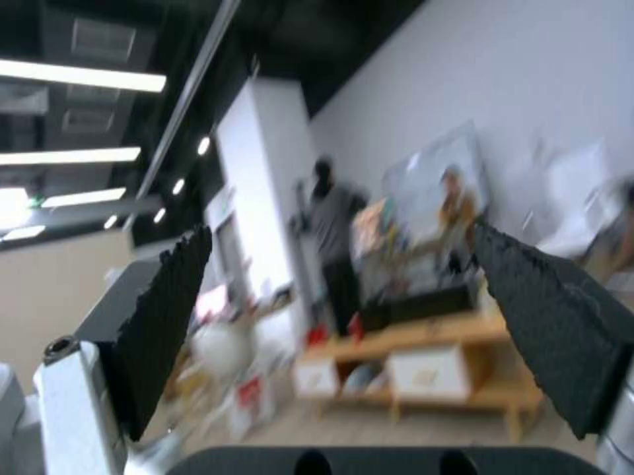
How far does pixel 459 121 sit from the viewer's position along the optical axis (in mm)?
4284

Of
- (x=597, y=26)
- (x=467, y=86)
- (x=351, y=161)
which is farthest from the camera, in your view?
(x=351, y=161)

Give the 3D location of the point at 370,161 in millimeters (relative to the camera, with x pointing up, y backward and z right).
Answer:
(885, -5281, 842)

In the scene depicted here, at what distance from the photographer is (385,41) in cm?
490.4

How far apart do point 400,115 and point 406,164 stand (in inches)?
22.04

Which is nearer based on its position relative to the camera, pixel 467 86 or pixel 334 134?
pixel 467 86

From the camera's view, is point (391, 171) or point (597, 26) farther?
point (391, 171)

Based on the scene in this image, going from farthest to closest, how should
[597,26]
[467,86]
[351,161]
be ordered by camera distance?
1. [351,161]
2. [467,86]
3. [597,26]

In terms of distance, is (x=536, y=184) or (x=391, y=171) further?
(x=391, y=171)

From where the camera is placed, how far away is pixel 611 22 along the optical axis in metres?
3.23

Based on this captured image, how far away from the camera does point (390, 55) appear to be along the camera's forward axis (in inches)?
191.91

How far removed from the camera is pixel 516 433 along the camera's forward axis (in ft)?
4.33

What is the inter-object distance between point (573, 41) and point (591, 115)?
619 mm

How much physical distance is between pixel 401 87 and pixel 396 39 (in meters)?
0.53

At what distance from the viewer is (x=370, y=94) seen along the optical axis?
16.937 ft

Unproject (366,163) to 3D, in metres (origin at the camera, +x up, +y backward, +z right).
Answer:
(0.863, -5.345, 0.787)

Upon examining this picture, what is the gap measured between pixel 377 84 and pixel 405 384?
411.2cm

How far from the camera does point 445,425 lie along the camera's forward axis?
158.8 cm

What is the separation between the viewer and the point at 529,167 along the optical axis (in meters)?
3.78

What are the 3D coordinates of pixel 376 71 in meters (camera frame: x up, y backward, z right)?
(1.907, -5.067, 0.891)

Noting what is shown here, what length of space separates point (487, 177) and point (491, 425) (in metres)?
3.21

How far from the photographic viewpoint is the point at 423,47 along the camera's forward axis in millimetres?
4532

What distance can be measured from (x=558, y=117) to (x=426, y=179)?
159.9 centimetres
